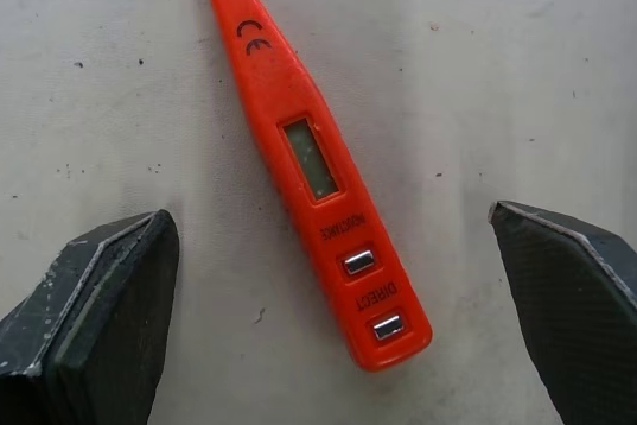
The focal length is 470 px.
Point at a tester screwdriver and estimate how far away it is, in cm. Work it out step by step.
Pixel: (312, 160)
Edges: (263, 155), (335, 122)
Size in the image = √((335 - 263)² + (155 - 122)²) = 79 px
Actual size ≈ 1.6 cm
Depth = focal length × actual size / size in the image = 470 × 1.6 / 79 = 9.5 cm
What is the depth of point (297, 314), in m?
0.103
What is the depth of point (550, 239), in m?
0.078
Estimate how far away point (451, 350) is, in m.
0.107
